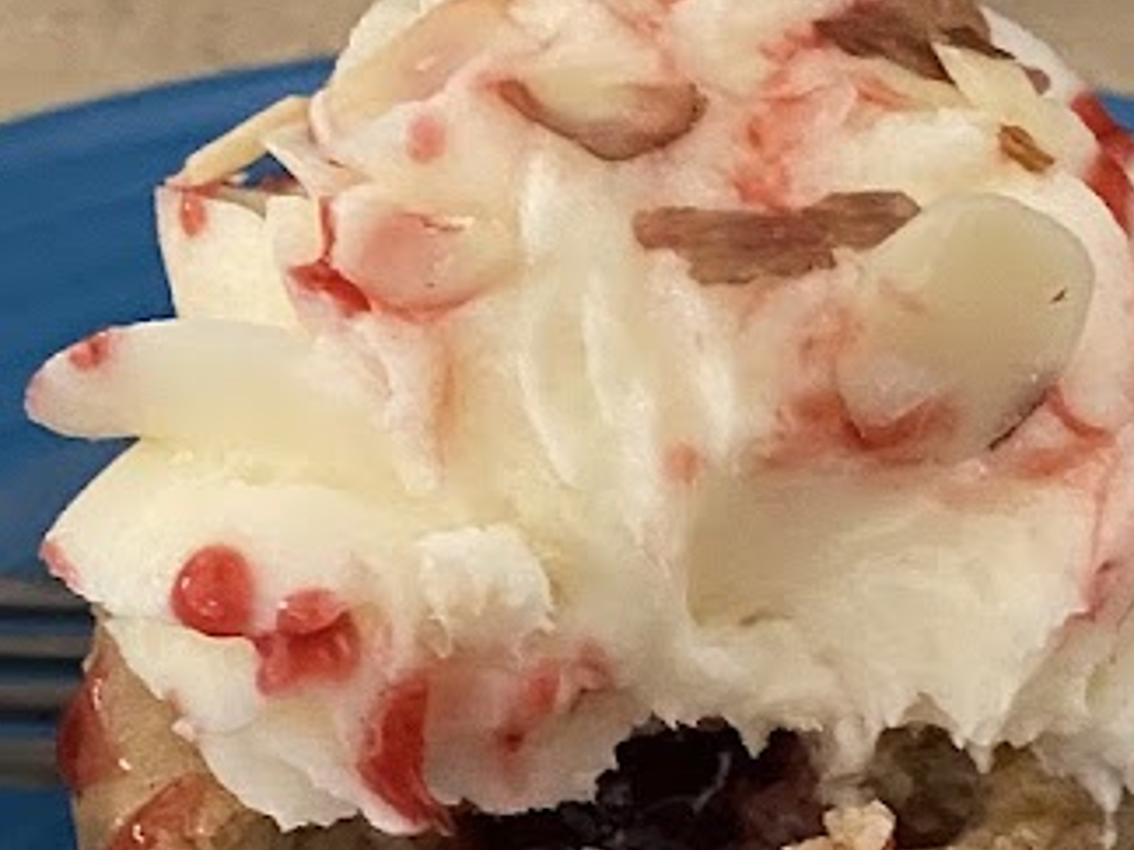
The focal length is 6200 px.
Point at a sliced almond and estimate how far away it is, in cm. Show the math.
Position in the image: (211, 400)
Edge pixels: (40, 365), (379, 431)
Apparent size = sqrt((379 - 40)^2 + (431 - 365)^2) = 345 px
Actual size ≈ 2.2 cm
Distance from the camera = focal length * actual size / apparent size = 6200 * 2.2 / 345 = 39.5 cm
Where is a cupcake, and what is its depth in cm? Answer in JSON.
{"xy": [659, 631], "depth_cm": 38.8}
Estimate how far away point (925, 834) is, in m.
0.401
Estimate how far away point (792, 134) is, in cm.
39.7
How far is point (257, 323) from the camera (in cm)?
39.6
